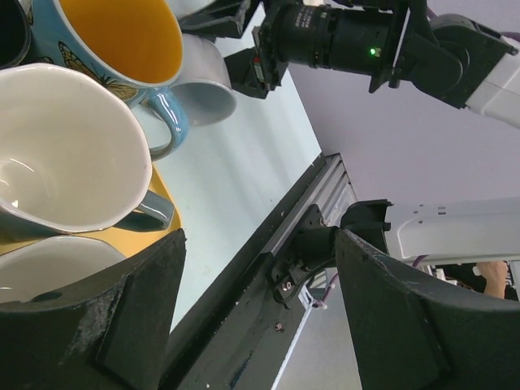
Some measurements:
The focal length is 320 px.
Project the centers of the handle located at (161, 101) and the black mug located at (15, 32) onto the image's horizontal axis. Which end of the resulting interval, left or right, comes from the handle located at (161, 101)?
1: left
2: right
2
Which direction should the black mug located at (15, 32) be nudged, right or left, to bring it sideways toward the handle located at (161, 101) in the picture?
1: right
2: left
1
